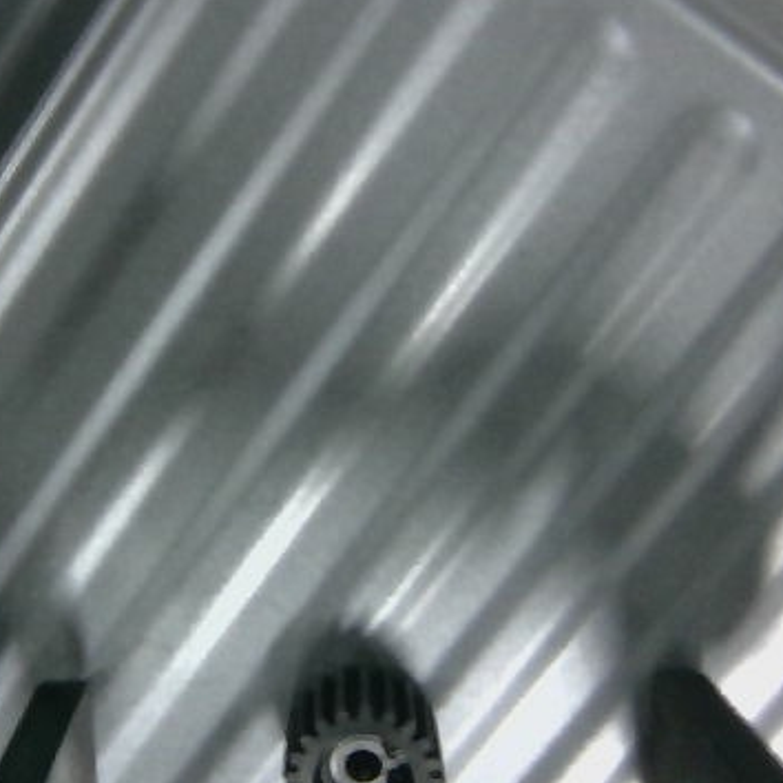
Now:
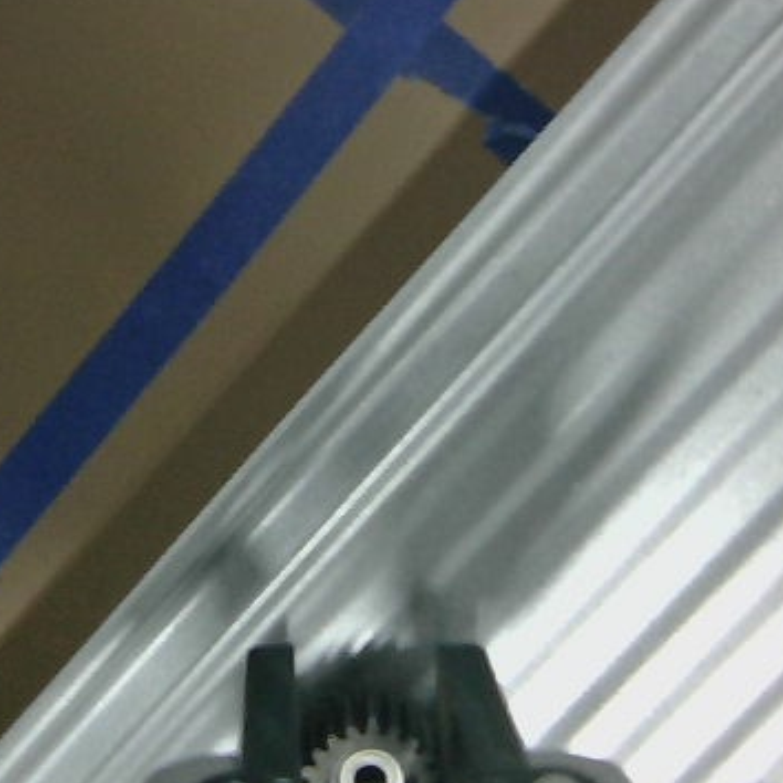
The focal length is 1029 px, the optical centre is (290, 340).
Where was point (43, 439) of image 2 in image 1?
out of view
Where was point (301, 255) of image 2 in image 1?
out of view
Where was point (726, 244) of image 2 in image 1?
[220, 73]
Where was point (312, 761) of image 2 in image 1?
on the gripper
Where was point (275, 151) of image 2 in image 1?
out of view
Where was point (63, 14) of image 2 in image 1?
out of view
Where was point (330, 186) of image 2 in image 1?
out of view
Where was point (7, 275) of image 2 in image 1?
out of view
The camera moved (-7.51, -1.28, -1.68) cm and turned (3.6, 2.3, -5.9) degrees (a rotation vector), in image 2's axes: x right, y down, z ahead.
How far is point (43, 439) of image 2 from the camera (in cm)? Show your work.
Match in image 1: out of view, so can't triangulate
Estimated depth ≈ 15.7 cm
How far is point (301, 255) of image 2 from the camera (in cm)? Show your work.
Match in image 1: out of view, so can't triangulate
Estimated depth ≈ 15.3 cm
